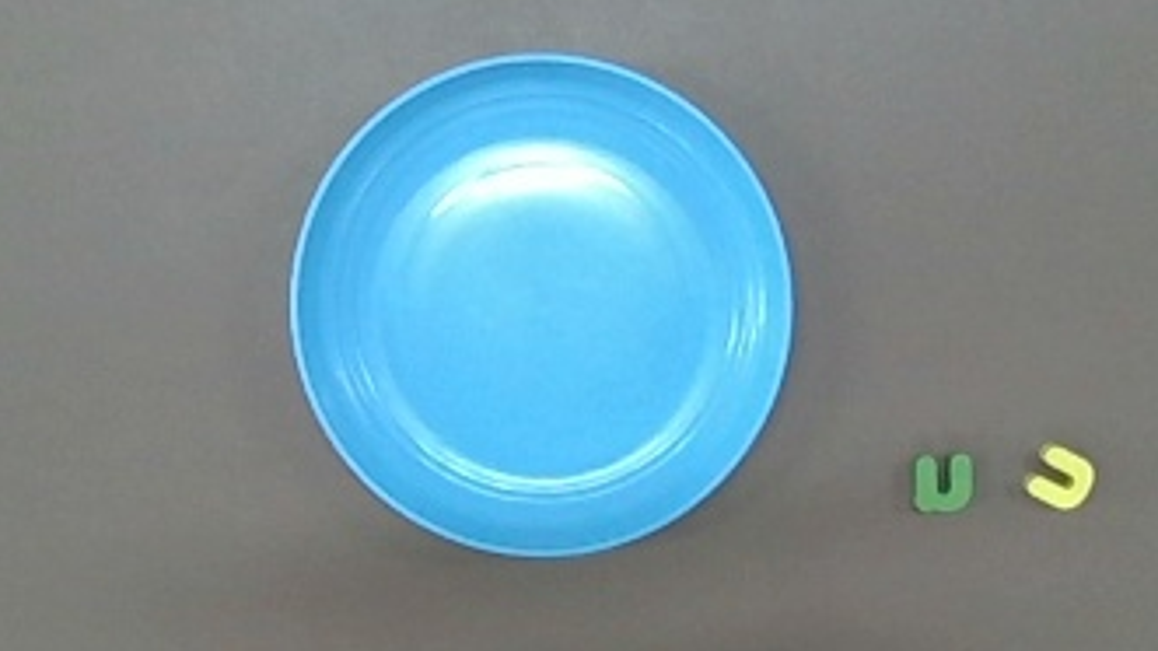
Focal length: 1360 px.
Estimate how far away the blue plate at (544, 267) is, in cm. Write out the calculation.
Real size ≈ 19.5 cm
Edges: (540, 57), (540, 554)
Apparent size = 554 − 57 = 497 px
Depth = focal length × real size ÷ apparent size = 1360 × 19.5 ÷ 497 = 53.4 cm
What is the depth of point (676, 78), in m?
0.541
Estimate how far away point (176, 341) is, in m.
0.561
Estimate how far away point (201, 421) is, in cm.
56.6
